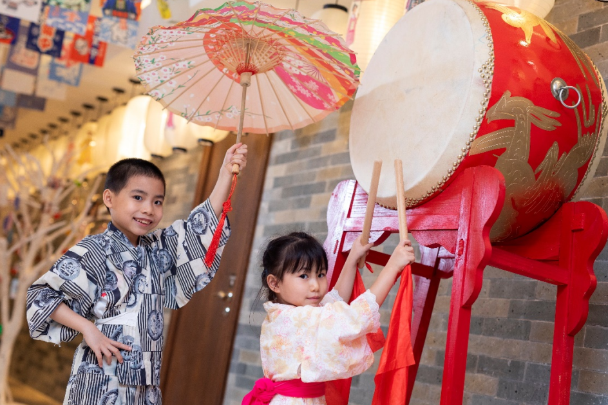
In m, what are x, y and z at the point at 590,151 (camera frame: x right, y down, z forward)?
(0.71, -0.13, 1.71)

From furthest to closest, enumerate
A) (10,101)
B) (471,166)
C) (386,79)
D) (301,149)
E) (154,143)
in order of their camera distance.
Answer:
(10,101) > (154,143) > (301,149) > (386,79) > (471,166)

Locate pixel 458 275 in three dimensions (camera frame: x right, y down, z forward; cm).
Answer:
(34, 16, 153)

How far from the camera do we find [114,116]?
213 inches

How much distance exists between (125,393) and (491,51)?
119cm

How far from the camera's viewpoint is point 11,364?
8.41 metres

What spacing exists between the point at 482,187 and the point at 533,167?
168 mm

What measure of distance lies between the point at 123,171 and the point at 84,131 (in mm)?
4780

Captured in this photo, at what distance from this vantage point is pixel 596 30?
236cm

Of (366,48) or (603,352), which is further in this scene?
(366,48)

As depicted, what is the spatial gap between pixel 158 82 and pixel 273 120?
36cm

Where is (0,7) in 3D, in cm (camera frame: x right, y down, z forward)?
(-161, -104, 367)

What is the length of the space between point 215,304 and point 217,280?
0.50ft

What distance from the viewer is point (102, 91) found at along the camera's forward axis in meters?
6.56

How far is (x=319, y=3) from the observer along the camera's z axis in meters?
4.05

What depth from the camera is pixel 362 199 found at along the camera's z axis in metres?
1.96

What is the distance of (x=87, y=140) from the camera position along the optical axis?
6.21 metres

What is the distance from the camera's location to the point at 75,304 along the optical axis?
1.69m

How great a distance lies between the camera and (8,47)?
4.86m

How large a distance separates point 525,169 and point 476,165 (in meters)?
0.12

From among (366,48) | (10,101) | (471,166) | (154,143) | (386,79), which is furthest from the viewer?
(10,101)

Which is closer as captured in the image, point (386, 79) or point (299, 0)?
point (386, 79)

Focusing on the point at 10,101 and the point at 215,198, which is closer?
the point at 215,198
